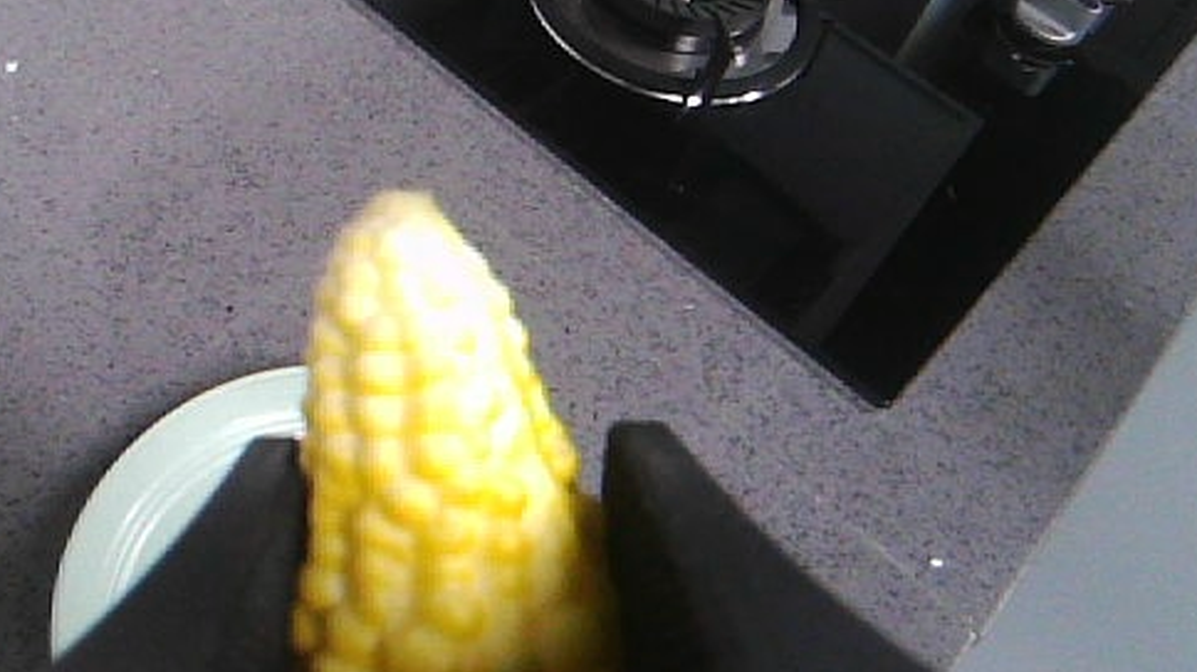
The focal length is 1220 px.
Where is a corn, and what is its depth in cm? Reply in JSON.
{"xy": [458, 651], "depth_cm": 9.2}
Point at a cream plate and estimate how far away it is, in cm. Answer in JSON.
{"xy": [171, 468], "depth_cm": 48.9}
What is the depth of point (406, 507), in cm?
9.8
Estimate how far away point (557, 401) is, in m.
0.557
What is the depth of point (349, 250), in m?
0.106
